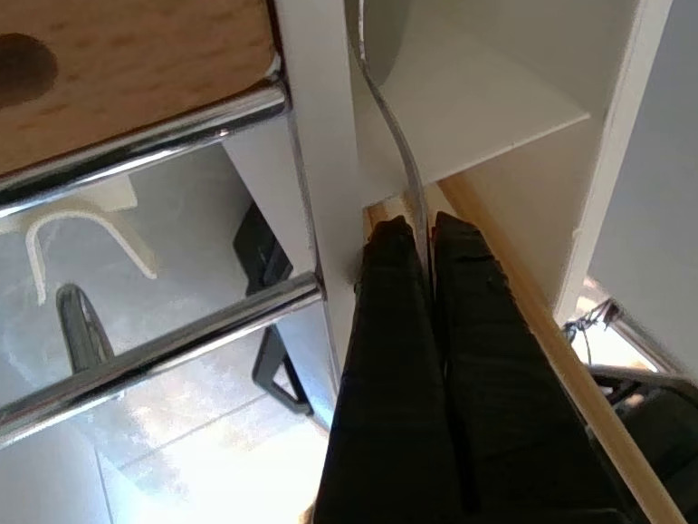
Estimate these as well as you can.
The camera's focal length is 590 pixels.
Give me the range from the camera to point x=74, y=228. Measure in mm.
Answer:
I'd say 747 mm.
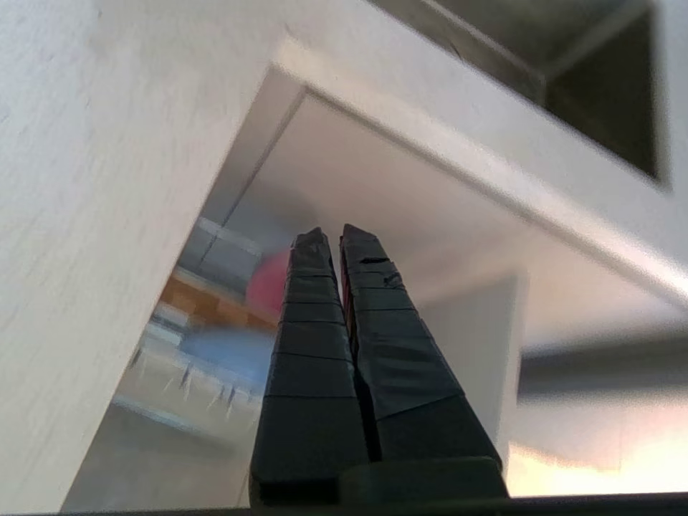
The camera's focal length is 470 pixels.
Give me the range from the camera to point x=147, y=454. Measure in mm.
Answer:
I'd say 974 mm.
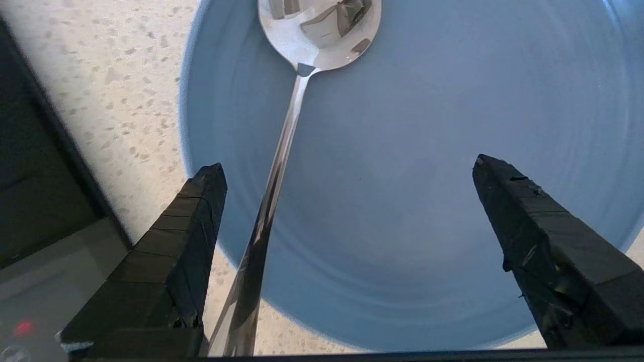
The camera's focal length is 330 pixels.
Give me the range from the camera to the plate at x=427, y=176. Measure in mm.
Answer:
I'd say 163 mm.
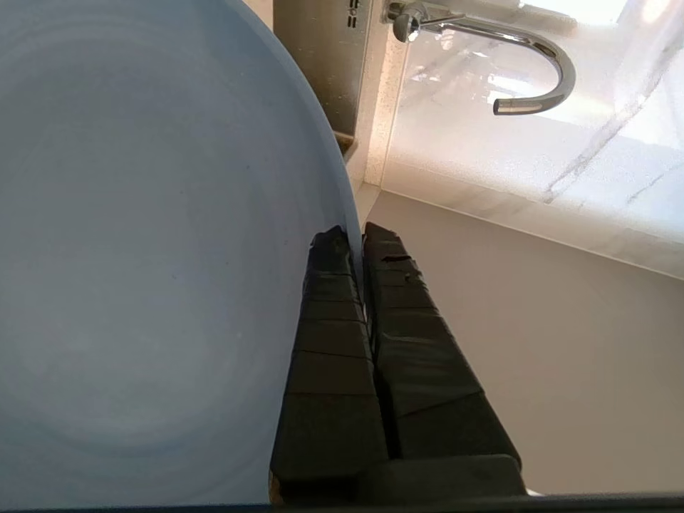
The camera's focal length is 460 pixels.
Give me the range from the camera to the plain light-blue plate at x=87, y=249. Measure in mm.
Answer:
I'd say 144 mm.
